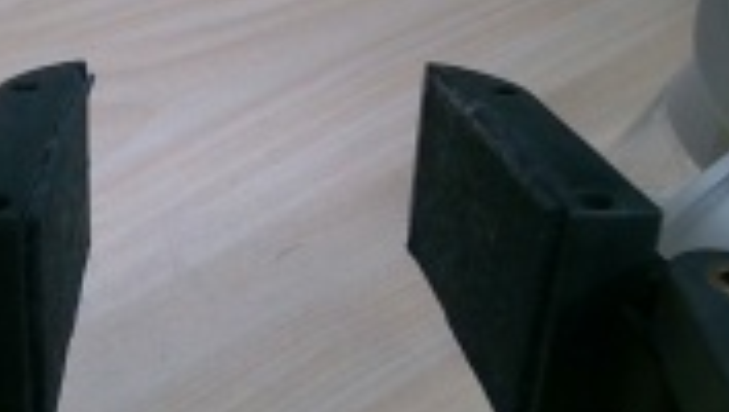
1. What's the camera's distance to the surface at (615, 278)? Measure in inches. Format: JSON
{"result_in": 3.4}
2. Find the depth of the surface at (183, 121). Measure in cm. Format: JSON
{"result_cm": 25.4}
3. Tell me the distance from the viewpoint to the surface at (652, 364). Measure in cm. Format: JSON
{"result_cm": 8.2}
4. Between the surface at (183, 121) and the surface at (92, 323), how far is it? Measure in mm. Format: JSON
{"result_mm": 70}
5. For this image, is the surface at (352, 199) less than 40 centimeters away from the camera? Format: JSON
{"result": true}
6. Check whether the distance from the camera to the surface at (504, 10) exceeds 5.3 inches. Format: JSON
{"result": true}
